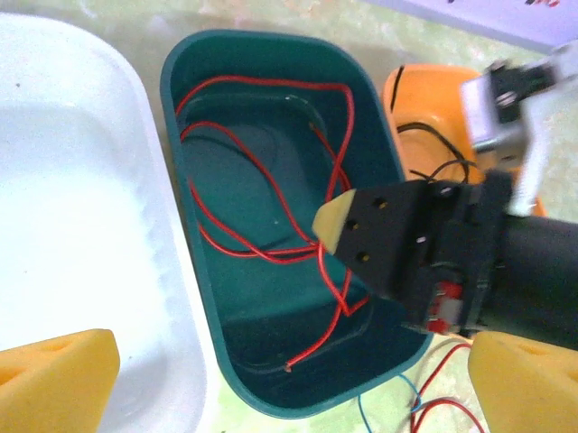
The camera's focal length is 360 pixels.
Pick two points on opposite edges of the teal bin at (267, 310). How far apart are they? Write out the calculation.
Real span ≈ 24.3 cm
Edges: (261, 32), (333, 405)
Span in the image = √((333 - 261)² + (405 - 32)²) = 380 px
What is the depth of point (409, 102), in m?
0.360
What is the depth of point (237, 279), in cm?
25.9
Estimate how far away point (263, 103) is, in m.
0.303
